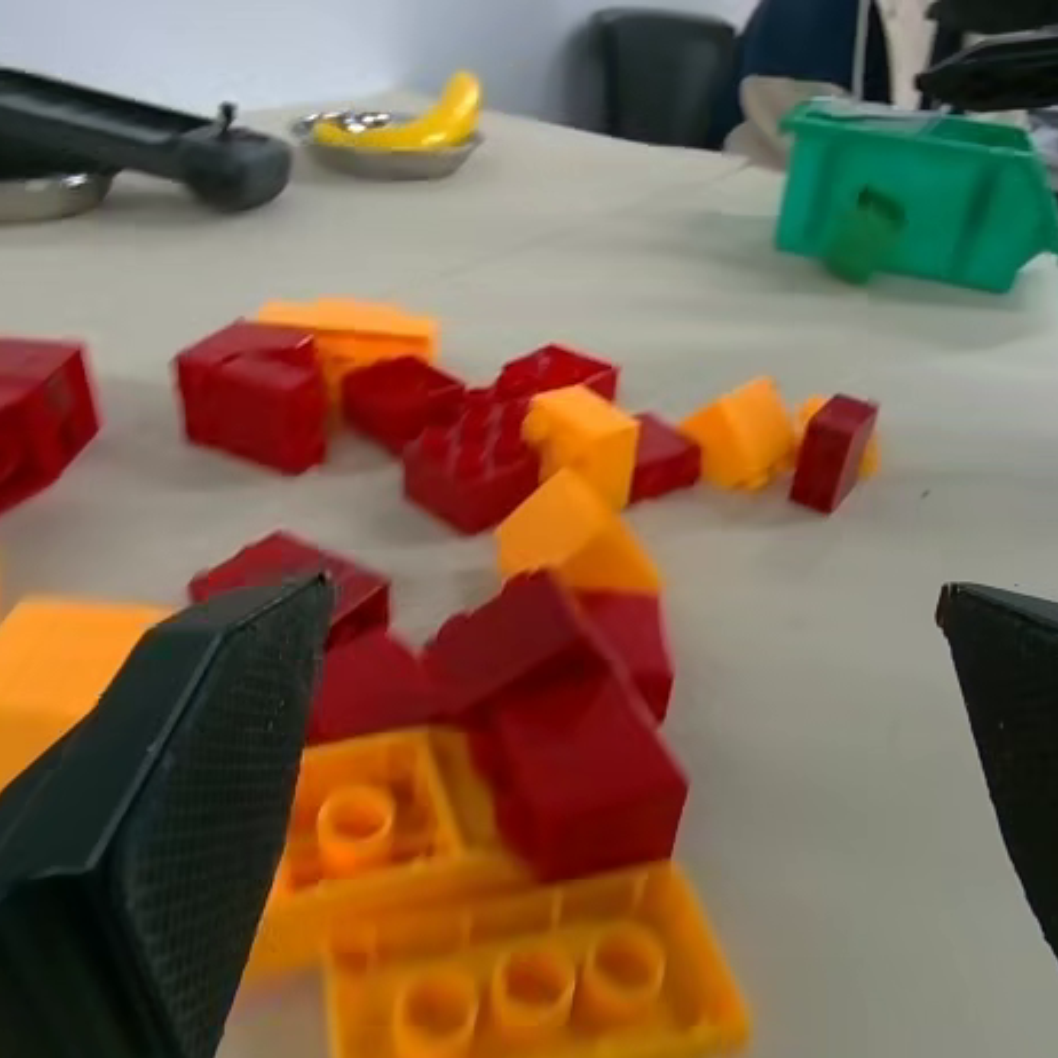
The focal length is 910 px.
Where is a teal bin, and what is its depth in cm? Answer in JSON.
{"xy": [928, 195], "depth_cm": 52.7}
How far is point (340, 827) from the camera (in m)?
0.15
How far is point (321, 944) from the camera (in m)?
0.14
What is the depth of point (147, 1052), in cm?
6.3
